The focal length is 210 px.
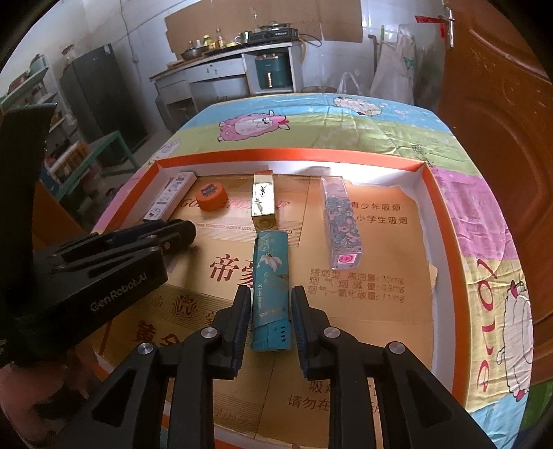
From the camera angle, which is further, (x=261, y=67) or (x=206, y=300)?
(x=261, y=67)

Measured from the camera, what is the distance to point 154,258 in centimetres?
8.6

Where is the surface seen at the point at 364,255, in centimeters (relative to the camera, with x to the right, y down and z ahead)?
(6.5, 1.3, 14.2)

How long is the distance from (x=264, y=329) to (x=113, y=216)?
0.19m

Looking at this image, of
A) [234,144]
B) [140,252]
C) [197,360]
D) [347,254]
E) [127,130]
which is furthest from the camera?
[127,130]

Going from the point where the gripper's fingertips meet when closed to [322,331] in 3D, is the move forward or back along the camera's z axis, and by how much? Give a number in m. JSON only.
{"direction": "back", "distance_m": 0.049}

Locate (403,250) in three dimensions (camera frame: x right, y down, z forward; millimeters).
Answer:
(98, 10, 138)

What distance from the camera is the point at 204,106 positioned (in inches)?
60.58

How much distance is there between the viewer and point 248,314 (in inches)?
4.03

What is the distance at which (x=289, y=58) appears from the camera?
3.622 feet

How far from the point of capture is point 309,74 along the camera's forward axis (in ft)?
4.54

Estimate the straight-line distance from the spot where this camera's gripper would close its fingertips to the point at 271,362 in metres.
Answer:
0.04

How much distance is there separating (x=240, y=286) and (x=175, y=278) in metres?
0.07

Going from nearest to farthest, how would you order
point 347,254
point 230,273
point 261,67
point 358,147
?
point 347,254, point 230,273, point 358,147, point 261,67

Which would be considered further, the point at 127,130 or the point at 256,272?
the point at 127,130

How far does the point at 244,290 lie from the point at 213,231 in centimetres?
8.0

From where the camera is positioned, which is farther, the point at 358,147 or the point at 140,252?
the point at 358,147

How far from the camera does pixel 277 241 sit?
0.462 feet

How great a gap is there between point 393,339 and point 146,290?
13.9 centimetres

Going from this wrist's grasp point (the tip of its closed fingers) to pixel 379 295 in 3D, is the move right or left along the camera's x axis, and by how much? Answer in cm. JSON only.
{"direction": "right", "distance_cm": 6.8}

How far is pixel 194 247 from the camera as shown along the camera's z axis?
0.551ft

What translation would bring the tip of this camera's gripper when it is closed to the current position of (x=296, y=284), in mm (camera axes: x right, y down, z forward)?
(14, -5, 8)

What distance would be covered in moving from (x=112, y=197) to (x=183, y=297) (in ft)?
5.23

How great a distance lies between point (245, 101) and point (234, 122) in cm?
12.8

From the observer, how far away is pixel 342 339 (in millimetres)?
73

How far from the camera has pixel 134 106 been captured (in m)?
1.82

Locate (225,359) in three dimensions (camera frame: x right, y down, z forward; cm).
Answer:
(-1.7, 4.6, 6.9)
